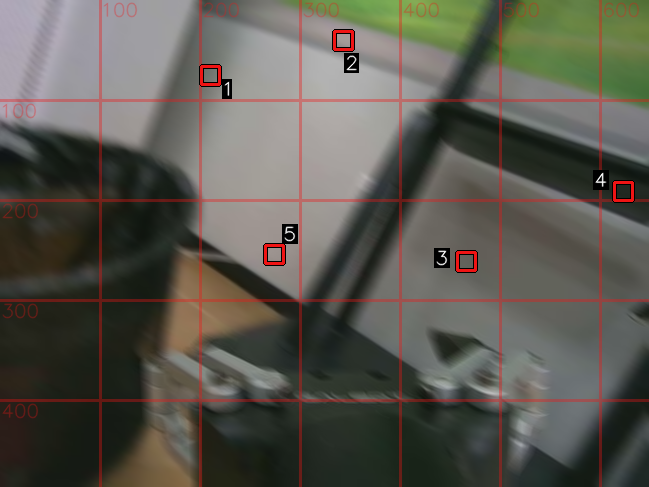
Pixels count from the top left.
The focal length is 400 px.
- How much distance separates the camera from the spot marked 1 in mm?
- 1190 mm
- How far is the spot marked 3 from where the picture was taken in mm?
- 882 mm
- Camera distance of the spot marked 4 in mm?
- 582 mm
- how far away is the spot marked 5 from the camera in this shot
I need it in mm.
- 1086 mm
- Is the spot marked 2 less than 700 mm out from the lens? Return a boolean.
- false
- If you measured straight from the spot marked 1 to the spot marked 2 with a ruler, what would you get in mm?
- 428 mm
